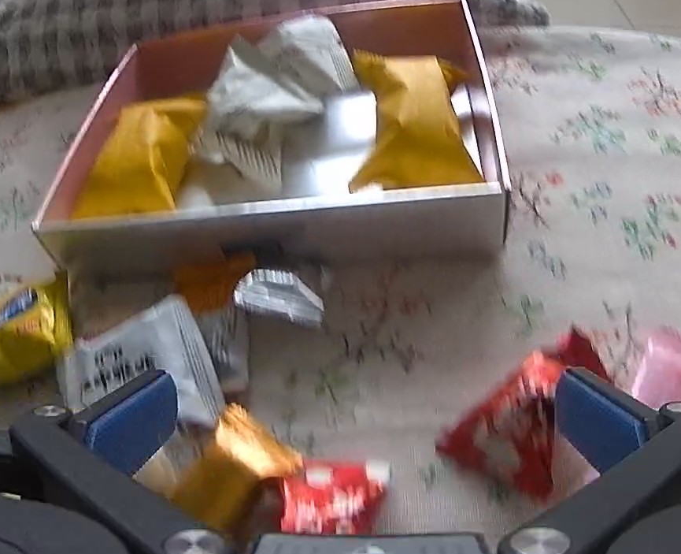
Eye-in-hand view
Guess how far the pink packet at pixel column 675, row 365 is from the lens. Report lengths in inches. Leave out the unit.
8.2

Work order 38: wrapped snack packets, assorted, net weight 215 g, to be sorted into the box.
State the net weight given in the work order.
The net weight given is 215 g.

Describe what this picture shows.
A gripper with blue pads is over a floral cloth scattered with small wrapped packets, with an open box holding more packets behind them.

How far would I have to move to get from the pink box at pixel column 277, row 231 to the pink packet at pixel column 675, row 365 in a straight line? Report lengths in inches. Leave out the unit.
7.4

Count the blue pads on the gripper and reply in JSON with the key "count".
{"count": 2}

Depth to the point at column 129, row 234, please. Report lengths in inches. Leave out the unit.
11.3

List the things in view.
There is an open box, gold, silver-white, red, yellow and pink packets, a floral cloth, and a two-fingered gripper.

